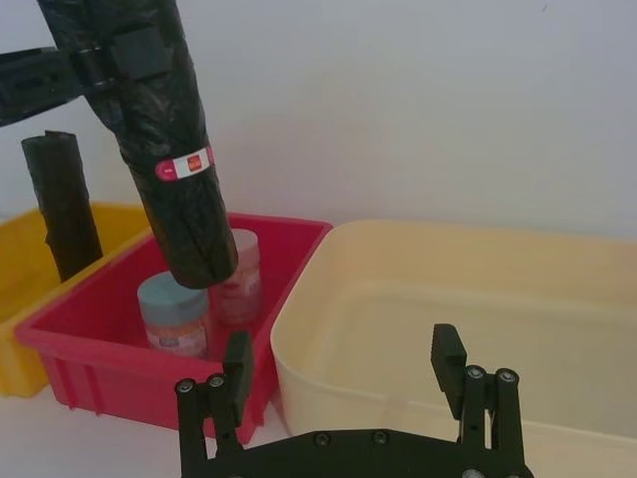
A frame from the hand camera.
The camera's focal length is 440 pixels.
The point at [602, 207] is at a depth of 0.450 m.
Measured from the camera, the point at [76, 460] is 0.286 m away.
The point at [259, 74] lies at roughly 0.485 m from the camera.
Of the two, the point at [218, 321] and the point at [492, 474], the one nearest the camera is the point at [492, 474].
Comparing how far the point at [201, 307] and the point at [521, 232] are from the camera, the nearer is the point at [201, 307].
